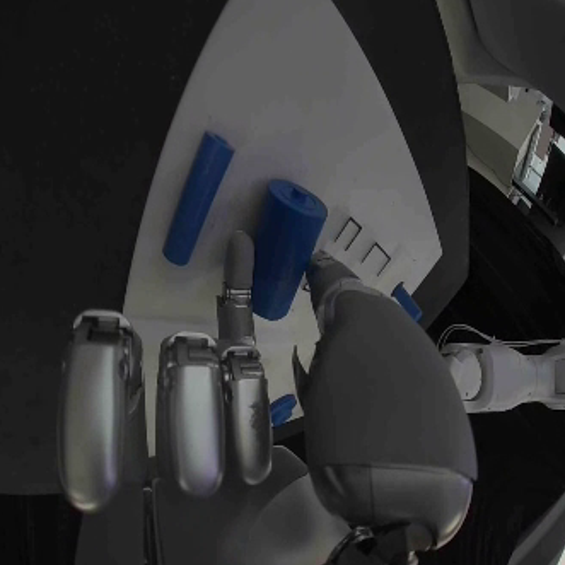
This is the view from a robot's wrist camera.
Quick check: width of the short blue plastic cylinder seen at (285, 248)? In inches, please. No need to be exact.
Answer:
1 inch
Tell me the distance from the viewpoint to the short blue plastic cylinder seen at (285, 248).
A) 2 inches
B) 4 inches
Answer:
B
